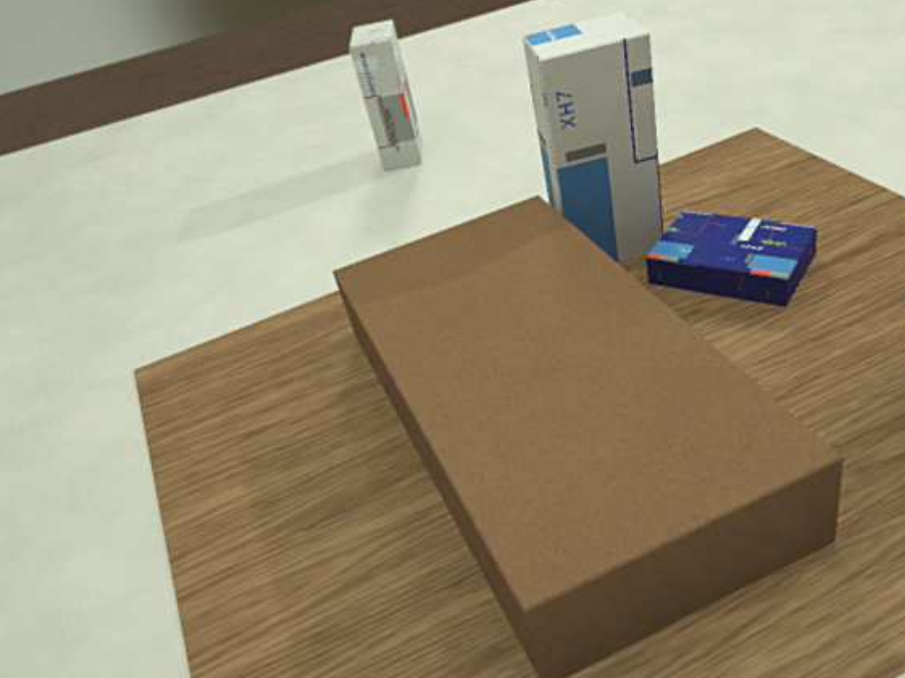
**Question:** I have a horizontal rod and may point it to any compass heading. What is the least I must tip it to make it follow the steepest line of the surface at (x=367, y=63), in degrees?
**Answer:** 90

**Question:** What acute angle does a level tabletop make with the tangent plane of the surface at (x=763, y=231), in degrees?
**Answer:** 0

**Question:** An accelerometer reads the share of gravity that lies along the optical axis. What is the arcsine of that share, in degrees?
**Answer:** 35

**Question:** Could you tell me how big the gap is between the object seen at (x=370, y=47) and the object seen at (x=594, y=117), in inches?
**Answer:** 6.6

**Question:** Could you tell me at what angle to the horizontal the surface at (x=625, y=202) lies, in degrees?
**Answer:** 90

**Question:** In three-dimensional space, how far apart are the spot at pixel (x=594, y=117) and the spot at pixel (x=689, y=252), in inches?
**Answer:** 3.3

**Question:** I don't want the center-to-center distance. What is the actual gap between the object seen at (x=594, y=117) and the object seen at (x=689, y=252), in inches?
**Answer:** 0.2

